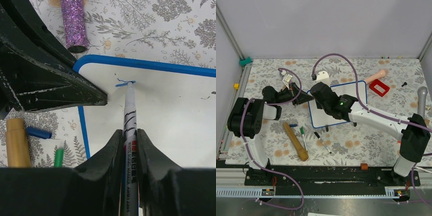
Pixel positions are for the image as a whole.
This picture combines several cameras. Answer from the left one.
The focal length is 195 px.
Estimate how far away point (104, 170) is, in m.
0.07
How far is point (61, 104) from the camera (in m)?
0.19
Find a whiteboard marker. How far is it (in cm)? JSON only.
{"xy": [129, 114], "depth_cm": 14.9}
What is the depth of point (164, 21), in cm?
37.0
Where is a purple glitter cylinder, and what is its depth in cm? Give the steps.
Pixel: (74, 23)
Endpoints: (64, 27), (84, 24)
Size in pixels = √((84 − 64)² + (27 − 24)²) = 20 px
Physical size ≈ 3.5 cm
Depth = focal length × physical size ÷ size in pixels = 195 × 3.5 ÷ 20 = 34.1 cm
